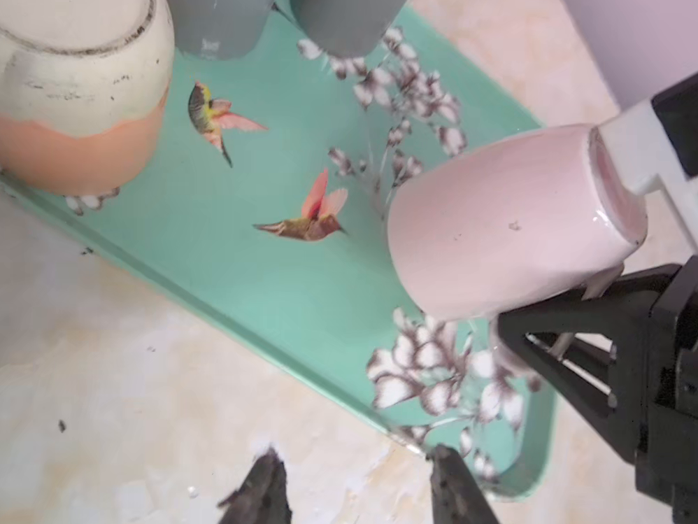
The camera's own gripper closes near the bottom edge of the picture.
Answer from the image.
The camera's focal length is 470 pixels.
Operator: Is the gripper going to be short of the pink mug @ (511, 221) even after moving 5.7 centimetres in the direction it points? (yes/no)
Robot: yes
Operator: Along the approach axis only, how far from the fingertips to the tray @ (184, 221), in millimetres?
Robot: Approximately 179 millimetres.
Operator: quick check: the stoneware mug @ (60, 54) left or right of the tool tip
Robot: left
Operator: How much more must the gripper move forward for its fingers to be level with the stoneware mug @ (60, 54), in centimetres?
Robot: 12.1 centimetres from the fingertips.
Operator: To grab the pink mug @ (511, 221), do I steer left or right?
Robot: It's right for the pink mug @ (511, 221).
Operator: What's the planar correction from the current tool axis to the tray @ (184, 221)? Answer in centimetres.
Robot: It's 9.5 centimetres to the left and 3.7 centimetres down.
